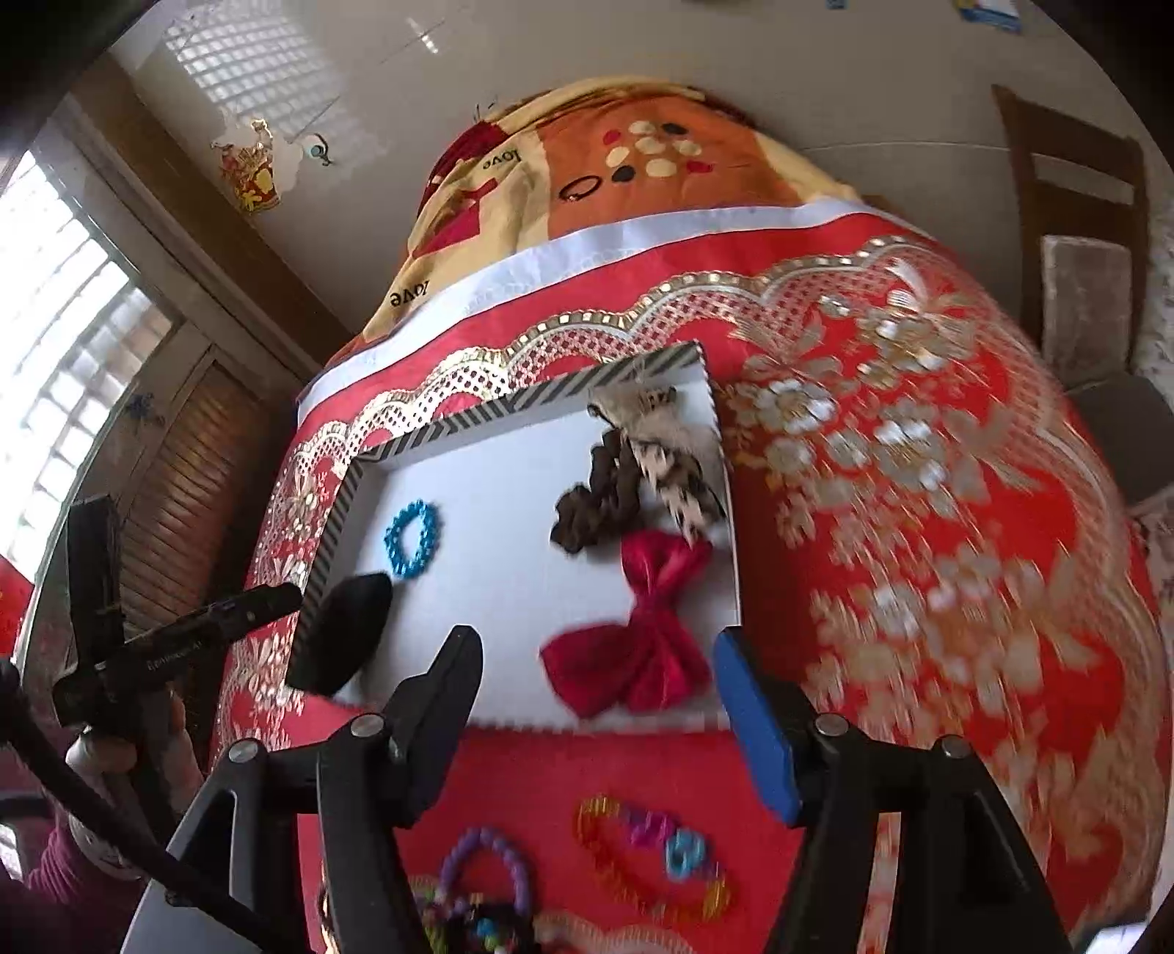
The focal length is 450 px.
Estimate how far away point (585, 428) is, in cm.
32.0
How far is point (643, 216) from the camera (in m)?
0.327
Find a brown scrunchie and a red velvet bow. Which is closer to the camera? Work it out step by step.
Brown scrunchie: pixel (601, 511), depth: about 25.4 cm
Red velvet bow: pixel (646, 664), depth: about 19.6 cm
Depths: 19.6 < 25.4
Closer to the camera: red velvet bow
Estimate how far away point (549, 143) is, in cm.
43.0
